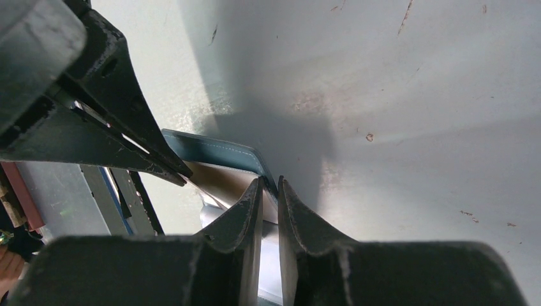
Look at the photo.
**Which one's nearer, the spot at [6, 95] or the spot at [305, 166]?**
the spot at [6, 95]

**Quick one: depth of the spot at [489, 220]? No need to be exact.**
12 cm

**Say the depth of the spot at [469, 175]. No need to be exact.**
12 cm

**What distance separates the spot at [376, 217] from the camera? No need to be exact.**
16 cm

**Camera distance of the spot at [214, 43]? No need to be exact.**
18 cm

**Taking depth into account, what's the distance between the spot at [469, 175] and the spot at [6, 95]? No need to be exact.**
17 cm

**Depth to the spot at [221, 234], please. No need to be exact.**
8 cm

